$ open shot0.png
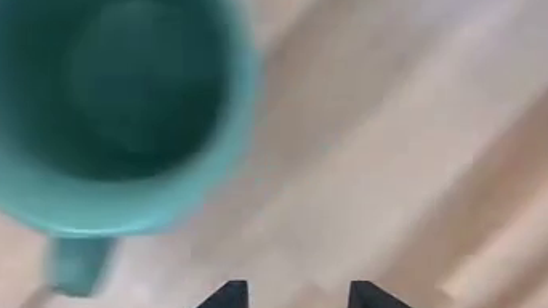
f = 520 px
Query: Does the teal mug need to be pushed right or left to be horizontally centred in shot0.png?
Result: Right.
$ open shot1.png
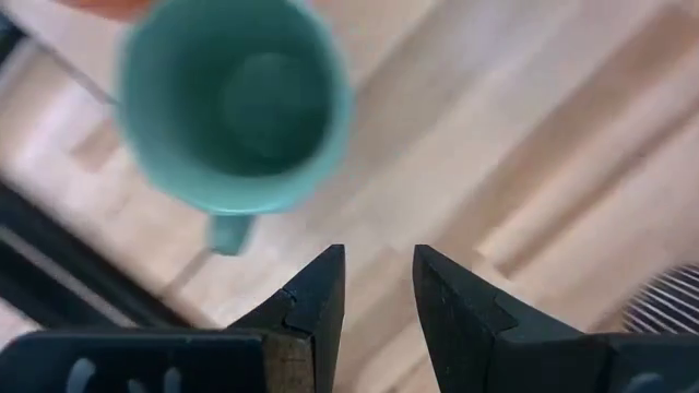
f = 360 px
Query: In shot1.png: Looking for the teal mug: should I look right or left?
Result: Left.
